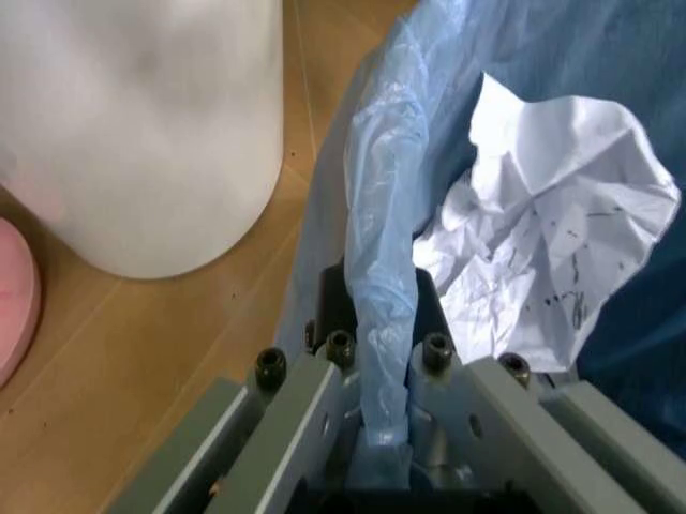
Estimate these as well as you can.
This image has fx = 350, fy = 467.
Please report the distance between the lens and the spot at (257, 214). approximately 474mm
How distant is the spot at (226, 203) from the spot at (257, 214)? approximately 73mm
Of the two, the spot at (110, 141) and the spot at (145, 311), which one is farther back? the spot at (145, 311)
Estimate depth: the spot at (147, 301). approximately 431mm
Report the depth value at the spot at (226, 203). approximately 404mm
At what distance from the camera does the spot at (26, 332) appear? approximately 389mm
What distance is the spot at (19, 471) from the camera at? approximately 361mm
